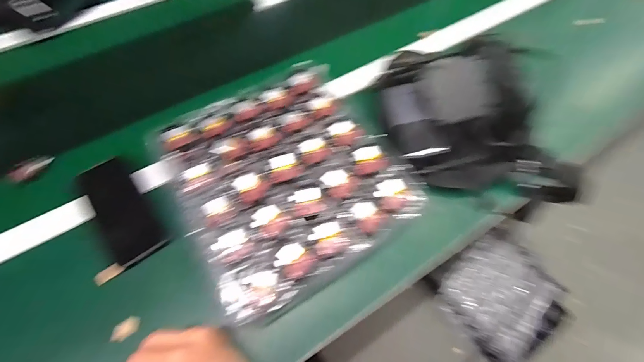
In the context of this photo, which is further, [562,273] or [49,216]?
[562,273]

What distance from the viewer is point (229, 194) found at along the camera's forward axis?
14.38 inches

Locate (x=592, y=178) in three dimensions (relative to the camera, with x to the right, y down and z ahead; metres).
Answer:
(1.043, -0.008, 1.120)

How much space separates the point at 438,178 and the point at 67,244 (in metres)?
0.54

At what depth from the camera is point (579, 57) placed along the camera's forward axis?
3.482 ft

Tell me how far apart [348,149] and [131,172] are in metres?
0.32

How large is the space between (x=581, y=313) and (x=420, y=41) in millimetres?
1029

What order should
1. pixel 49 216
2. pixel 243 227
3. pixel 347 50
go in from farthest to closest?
pixel 347 50
pixel 49 216
pixel 243 227

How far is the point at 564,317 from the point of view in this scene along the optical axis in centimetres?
98.4

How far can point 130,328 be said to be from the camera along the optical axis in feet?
1.13

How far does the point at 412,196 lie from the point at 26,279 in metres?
0.53

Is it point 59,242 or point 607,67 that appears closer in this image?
point 59,242

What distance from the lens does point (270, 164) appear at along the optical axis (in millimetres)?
384

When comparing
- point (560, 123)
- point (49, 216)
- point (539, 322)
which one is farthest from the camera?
point (560, 123)

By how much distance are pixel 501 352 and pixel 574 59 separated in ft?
3.53

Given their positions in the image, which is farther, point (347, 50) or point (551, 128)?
point (551, 128)

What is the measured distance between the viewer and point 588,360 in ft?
2.97

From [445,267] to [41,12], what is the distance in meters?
1.23

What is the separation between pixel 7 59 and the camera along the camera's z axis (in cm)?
62.1

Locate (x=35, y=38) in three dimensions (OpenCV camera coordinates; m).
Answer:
(-0.583, -0.289, 0.591)

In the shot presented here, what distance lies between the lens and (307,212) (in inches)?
14.06

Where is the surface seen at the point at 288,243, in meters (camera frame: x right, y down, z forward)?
(-0.039, 0.073, 0.337)

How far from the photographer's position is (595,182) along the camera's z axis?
3.639ft
